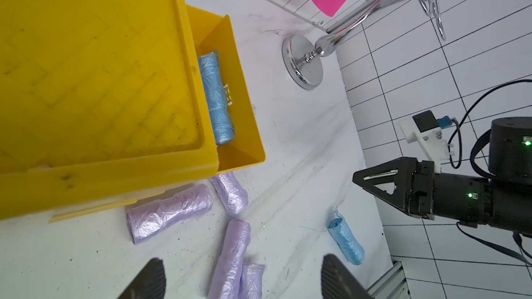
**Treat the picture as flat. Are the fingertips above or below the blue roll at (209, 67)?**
below

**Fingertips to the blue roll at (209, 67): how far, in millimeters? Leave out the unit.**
242

